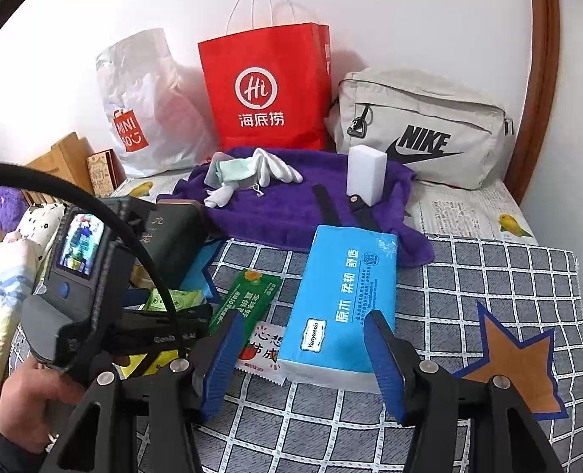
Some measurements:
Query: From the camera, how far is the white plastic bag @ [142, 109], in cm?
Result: 40.6
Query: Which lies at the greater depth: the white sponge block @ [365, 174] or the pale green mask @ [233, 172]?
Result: pale green mask
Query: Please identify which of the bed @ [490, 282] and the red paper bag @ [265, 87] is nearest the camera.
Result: bed
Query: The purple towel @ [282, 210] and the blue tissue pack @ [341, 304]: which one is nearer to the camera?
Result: blue tissue pack
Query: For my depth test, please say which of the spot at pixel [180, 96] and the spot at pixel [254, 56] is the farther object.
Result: spot at pixel [180, 96]
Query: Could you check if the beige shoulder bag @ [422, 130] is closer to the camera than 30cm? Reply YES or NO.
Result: NO
